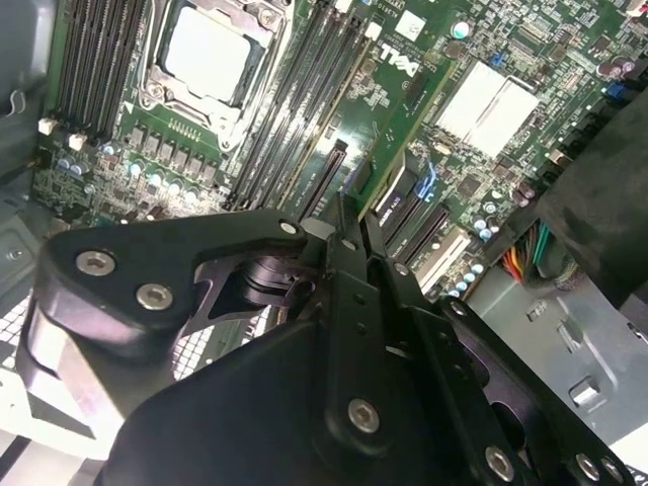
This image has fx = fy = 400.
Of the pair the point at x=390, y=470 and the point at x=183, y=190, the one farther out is the point at x=183, y=190.
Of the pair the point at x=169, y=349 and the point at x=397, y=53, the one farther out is the point at x=397, y=53.
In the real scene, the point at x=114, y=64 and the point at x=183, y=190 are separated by 3.5 inches, point to point.
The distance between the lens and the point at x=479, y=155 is 10.1 inches.
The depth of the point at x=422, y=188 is 10.0 inches.
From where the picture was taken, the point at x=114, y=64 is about 9.6 inches away.
